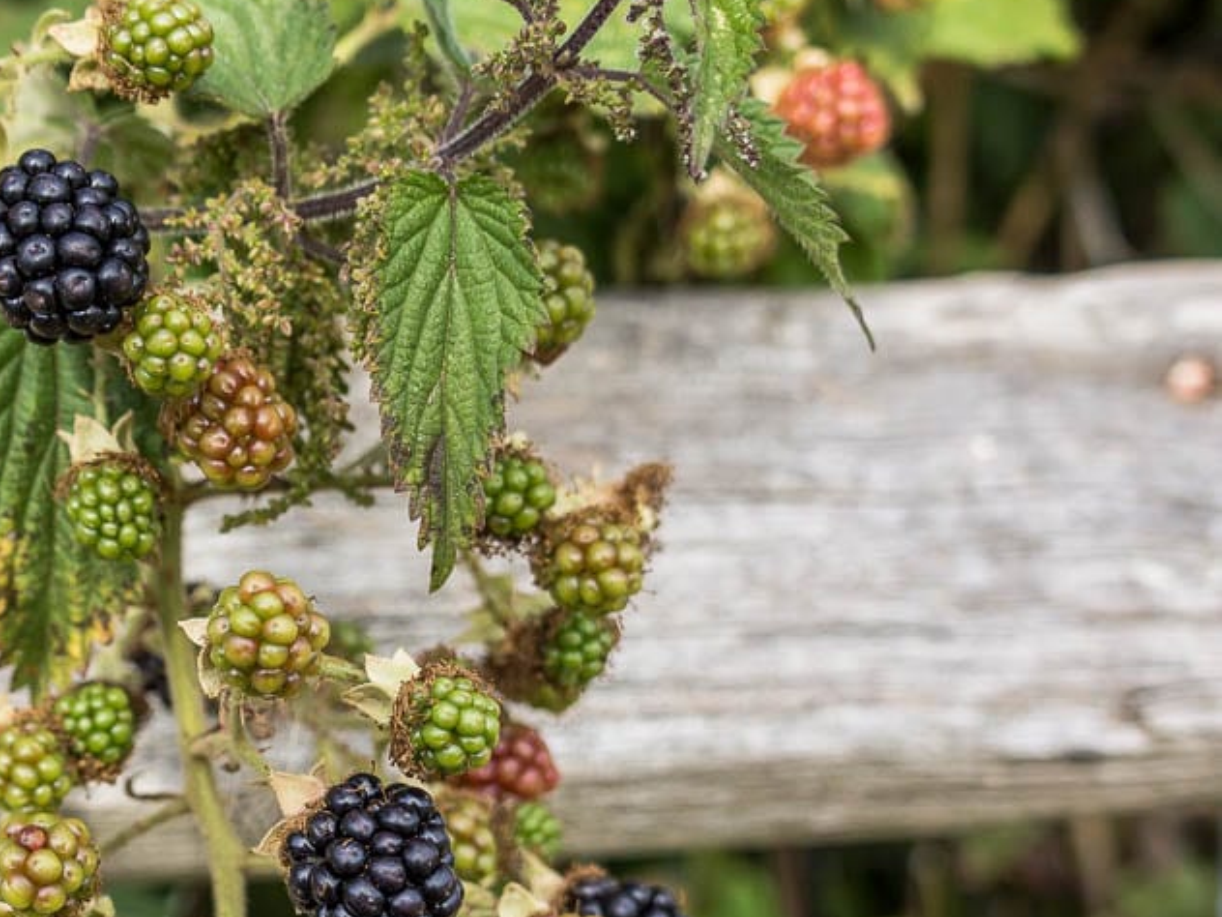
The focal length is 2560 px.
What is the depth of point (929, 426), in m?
0.394
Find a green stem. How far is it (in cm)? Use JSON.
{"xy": [219, 819], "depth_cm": 29.9}
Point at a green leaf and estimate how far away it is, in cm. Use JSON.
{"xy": [443, 339], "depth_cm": 27.8}
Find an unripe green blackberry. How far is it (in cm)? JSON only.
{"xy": [234, 426], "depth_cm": 27.8}
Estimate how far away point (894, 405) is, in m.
0.395
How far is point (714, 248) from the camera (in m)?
0.391
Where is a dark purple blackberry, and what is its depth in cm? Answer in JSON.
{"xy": [57, 248], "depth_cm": 26.8}
